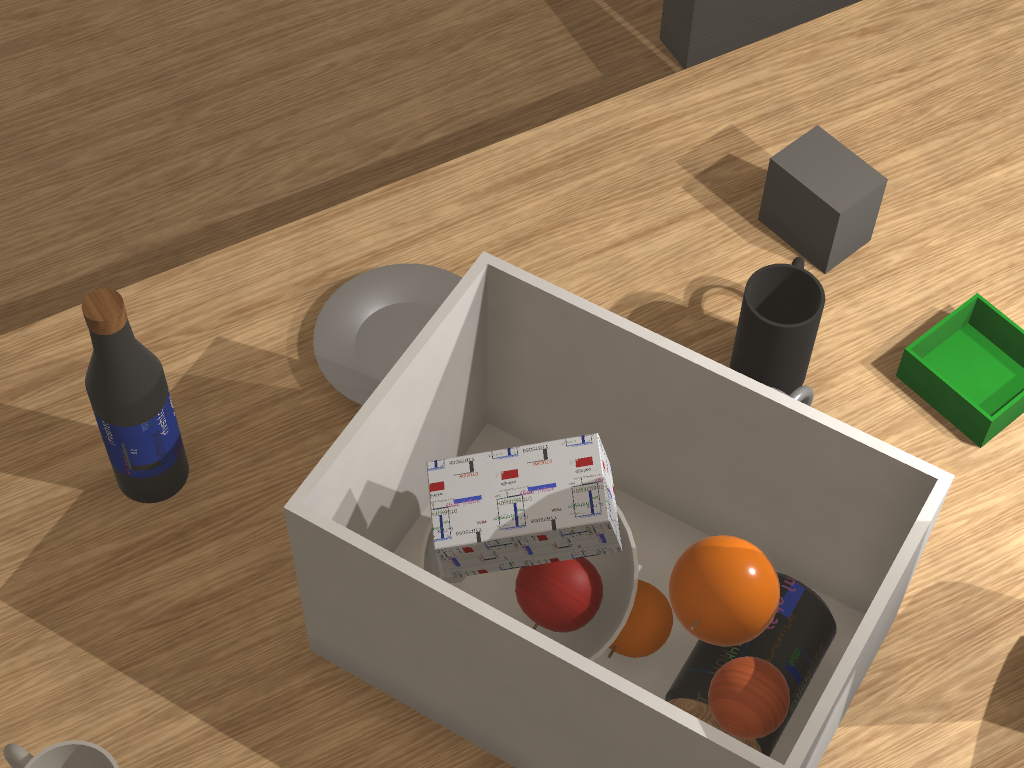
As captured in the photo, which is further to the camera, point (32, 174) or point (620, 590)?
point (32, 174)

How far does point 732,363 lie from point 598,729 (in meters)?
0.436

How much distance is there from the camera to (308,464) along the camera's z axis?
57.57 inches

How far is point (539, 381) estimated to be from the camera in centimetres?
138.9

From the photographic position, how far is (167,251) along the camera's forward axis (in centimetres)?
250.4

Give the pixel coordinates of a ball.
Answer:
(749,697)

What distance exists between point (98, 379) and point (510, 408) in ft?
1.105

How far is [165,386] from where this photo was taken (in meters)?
1.351

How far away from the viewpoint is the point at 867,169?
1.542 m

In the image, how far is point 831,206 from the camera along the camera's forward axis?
1.518 meters

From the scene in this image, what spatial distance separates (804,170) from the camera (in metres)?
1.541

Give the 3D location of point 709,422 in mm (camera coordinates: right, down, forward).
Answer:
(147, 29, 1302)

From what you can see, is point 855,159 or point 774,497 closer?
point 774,497

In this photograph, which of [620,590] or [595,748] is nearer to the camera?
[595,748]

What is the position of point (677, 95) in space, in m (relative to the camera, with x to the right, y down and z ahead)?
(0.161, -0.281, 1.706)

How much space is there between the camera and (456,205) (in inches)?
63.93

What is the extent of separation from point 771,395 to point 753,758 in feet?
0.900

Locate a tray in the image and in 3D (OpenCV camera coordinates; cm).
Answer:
(970, 369), at (39.8, -1.3, 152.1)

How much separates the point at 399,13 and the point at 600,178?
4.047ft
